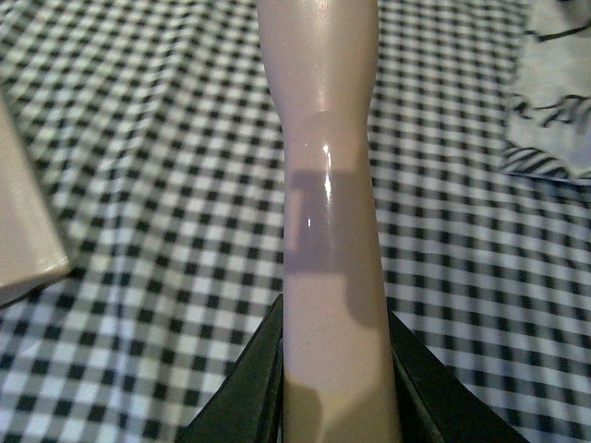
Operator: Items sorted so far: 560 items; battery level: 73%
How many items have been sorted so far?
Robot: 560 items
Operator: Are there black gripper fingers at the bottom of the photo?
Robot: Yes, there are.
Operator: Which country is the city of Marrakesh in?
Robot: Morocco
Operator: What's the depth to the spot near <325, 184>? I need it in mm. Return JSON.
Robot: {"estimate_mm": 88}
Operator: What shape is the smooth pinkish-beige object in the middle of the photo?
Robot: It is long and rounded, with a narrower part along its length.
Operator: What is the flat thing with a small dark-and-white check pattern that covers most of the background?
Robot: A checked cloth
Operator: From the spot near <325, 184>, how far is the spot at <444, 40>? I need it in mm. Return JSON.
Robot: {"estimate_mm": 402}
